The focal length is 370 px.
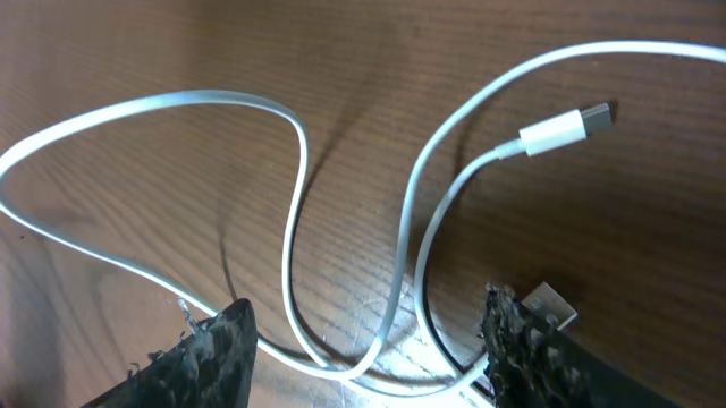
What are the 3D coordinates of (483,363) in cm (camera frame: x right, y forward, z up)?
(4.0, 11.8, -5.2)

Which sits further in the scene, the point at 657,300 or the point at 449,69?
the point at 449,69

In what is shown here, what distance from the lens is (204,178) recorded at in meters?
0.193

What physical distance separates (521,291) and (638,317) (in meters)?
0.030

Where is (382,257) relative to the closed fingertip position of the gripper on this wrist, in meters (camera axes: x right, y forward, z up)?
(0.009, 0.044, 0.014)

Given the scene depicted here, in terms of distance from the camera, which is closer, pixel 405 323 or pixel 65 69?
pixel 405 323

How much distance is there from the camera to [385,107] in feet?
0.469

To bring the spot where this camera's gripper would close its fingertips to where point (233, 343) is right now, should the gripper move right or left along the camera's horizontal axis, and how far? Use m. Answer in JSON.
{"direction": "left", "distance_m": 0.029}

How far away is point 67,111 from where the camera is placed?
0.921 feet

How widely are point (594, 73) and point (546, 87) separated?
0.044 ft

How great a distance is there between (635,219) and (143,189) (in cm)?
24.0

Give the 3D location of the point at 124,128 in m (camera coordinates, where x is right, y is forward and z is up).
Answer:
(-0.153, 0.238, 0.048)

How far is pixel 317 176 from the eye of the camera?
157mm

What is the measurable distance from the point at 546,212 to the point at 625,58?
0.049m

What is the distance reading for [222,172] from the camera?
18.7cm

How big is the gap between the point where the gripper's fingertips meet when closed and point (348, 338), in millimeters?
52

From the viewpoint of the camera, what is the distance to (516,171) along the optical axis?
118mm

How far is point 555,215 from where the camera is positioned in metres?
0.111

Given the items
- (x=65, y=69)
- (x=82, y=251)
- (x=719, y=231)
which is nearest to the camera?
(x=719, y=231)

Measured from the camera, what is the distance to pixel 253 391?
16.6 centimetres

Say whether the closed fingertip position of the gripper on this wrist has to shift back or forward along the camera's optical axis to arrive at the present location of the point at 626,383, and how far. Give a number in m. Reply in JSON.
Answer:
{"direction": "back", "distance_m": 0.038}

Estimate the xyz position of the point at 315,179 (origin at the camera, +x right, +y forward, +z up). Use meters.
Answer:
(-0.019, 0.157, 0.010)

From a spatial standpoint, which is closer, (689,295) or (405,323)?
(689,295)

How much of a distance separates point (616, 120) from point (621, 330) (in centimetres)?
5.9

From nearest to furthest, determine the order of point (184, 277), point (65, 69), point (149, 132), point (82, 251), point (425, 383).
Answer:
point (425, 383)
point (184, 277)
point (149, 132)
point (82, 251)
point (65, 69)

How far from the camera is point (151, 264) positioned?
0.696 ft

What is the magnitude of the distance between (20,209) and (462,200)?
373 millimetres
